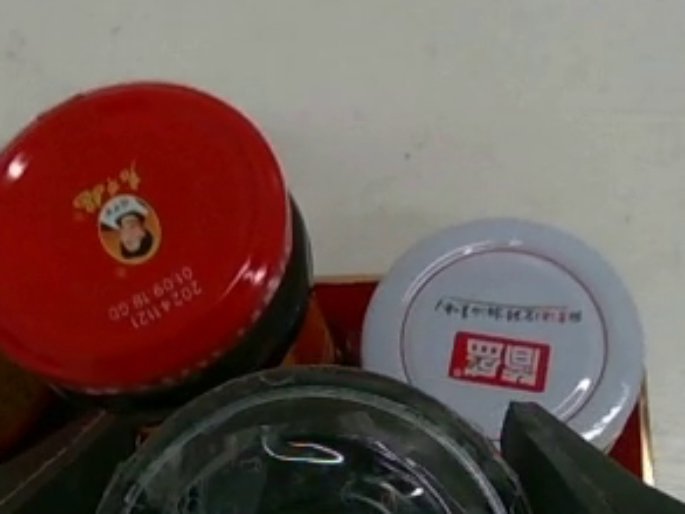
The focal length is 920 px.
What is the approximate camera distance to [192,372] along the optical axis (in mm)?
171

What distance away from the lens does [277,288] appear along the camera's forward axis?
176 millimetres

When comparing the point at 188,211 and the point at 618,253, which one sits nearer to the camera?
the point at 188,211

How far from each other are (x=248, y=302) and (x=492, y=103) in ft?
0.643

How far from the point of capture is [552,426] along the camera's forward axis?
12.7 centimetres

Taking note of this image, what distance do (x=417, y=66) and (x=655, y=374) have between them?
145 millimetres

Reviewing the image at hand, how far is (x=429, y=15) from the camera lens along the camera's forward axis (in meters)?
0.363

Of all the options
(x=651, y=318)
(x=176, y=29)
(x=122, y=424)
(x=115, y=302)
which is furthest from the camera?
(x=176, y=29)

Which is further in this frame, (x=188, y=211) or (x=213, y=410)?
(x=188, y=211)

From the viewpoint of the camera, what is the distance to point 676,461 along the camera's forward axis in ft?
0.911

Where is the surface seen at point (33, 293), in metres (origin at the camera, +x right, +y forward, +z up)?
(-0.059, 0.175, -0.007)

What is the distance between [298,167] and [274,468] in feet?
0.781

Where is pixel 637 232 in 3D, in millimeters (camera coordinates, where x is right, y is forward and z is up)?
(100, 312, 8)

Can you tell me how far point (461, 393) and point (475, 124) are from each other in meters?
0.164

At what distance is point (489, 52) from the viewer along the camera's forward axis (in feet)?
1.153

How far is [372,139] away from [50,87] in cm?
13.4

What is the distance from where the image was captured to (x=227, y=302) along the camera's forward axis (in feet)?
0.556

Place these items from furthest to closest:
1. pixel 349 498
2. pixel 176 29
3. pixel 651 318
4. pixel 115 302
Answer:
pixel 176 29 > pixel 651 318 > pixel 115 302 > pixel 349 498

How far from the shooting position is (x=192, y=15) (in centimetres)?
37.8

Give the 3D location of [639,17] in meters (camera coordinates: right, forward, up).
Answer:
(0.112, 0.350, 0.090)

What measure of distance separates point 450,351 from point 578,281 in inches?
1.28

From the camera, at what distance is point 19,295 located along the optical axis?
0.175m

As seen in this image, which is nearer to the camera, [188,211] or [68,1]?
[188,211]
